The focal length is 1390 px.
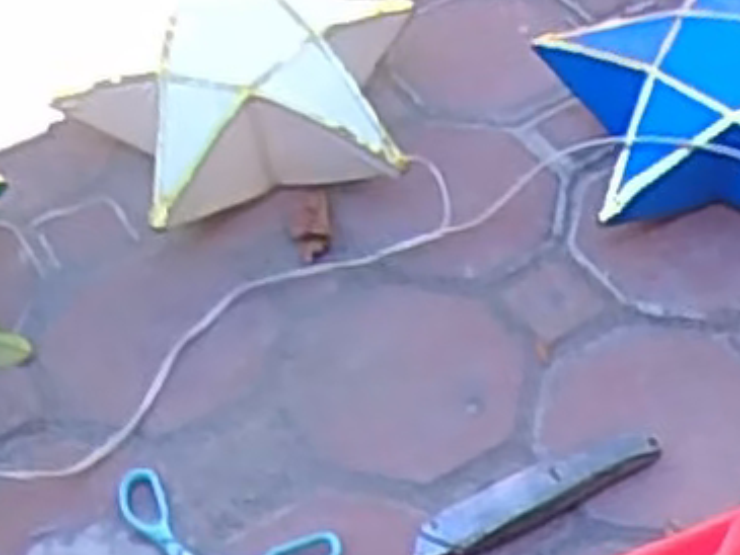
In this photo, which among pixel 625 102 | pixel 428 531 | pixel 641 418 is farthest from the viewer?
pixel 625 102

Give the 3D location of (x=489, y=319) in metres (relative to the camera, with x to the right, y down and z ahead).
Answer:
(0.077, 0.027, 0.886)

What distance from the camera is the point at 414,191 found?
0.949 m

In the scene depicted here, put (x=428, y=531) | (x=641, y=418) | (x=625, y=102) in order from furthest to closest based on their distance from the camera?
(x=625, y=102) → (x=641, y=418) → (x=428, y=531)

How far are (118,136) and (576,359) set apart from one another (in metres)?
0.371

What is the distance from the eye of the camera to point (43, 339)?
889 millimetres

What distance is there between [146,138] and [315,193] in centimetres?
13.1

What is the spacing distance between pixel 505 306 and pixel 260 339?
15.9 cm

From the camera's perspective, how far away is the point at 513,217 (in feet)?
3.093

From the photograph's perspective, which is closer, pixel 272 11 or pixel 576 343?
pixel 576 343

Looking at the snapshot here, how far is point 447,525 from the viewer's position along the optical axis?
2.521ft

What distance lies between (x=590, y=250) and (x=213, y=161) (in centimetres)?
25.8

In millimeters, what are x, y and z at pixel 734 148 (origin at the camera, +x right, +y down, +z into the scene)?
(237, -84, 887)

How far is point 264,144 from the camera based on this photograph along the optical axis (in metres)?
0.939

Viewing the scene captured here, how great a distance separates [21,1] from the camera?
3.207 ft

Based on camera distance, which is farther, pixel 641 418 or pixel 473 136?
pixel 473 136

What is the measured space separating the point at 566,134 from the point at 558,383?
0.237m

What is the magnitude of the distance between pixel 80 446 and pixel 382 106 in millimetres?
337

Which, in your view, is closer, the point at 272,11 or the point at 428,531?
the point at 428,531

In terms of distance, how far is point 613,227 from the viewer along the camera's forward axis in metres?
0.913

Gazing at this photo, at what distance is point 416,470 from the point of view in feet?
2.694

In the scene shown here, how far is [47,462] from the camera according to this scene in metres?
0.828

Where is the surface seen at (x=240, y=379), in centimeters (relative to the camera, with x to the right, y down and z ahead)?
(-8.0, 6.4, 87.8)
